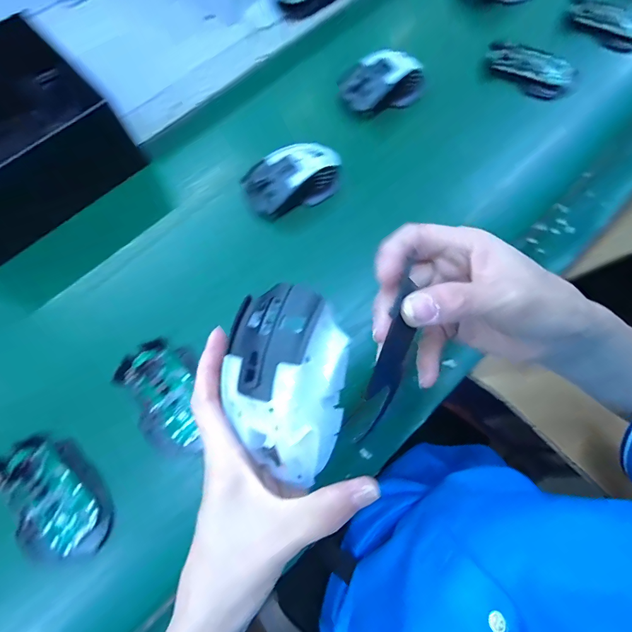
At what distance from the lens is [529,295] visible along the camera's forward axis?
173mm

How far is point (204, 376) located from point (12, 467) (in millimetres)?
246

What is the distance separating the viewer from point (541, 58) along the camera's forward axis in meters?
0.461

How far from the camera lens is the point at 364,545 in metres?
0.378

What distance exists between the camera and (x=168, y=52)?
0.494 meters

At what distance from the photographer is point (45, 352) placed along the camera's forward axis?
0.665 metres

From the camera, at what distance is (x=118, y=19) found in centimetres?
51.2

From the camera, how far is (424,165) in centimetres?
53.5

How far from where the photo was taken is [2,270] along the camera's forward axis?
2.047 ft

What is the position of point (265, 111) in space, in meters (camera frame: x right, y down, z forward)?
(-0.085, -0.343, 0.595)

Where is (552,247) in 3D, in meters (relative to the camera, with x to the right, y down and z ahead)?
(0.263, -0.076, 0.396)

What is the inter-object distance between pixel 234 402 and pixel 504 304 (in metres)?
0.150

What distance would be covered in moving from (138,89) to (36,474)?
47.0 cm

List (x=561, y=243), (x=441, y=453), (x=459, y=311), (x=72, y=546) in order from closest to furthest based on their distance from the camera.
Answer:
(x=459, y=311) < (x=72, y=546) < (x=561, y=243) < (x=441, y=453)

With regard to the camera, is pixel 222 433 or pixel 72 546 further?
pixel 72 546

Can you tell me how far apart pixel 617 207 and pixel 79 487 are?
2.113ft

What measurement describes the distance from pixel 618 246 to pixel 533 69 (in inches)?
10.38

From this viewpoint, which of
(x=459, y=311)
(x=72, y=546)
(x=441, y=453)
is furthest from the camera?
(x=441, y=453)

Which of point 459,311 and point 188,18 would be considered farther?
point 188,18

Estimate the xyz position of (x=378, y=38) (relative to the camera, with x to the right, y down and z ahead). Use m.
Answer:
(0.094, -0.420, 0.538)

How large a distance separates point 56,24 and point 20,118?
0.152 meters

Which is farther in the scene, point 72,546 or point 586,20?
point 586,20

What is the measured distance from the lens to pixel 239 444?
0.199m
